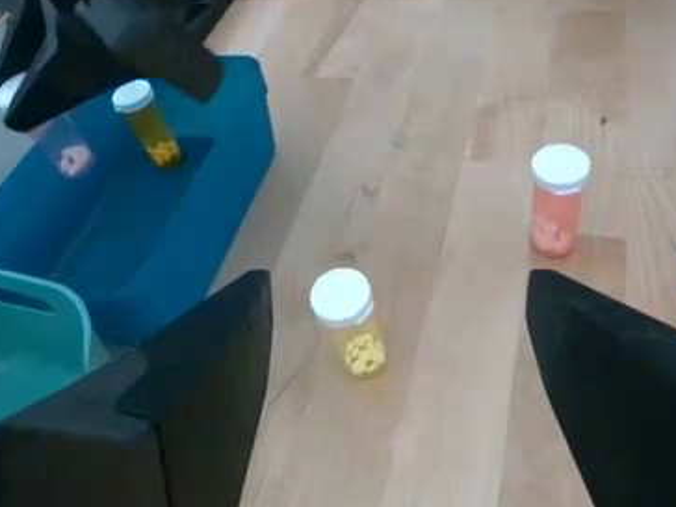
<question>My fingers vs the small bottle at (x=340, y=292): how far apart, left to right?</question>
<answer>Left by 1.4 cm.</answer>
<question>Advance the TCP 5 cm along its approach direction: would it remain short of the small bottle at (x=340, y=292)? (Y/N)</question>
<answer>Y.</answer>
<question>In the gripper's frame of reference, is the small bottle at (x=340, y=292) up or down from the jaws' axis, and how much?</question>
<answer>Down by 7.1 cm.</answer>
